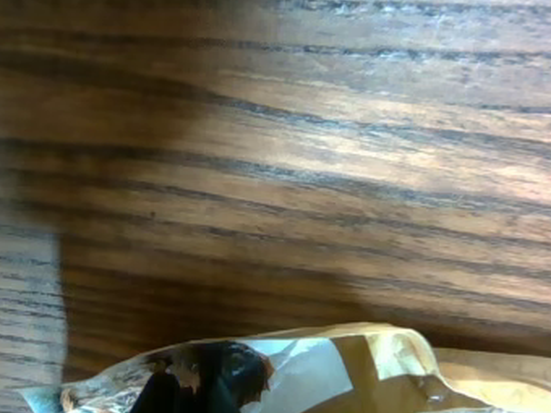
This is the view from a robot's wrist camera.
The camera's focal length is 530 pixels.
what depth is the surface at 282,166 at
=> 8.1 cm.
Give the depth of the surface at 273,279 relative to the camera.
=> 9.1 cm.
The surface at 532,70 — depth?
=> 8.0 cm.
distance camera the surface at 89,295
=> 8.8 cm.
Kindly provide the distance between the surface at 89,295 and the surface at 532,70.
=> 7.6 cm.
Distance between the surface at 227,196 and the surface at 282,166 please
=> 1.0 cm.
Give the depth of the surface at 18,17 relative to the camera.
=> 6.6 cm.
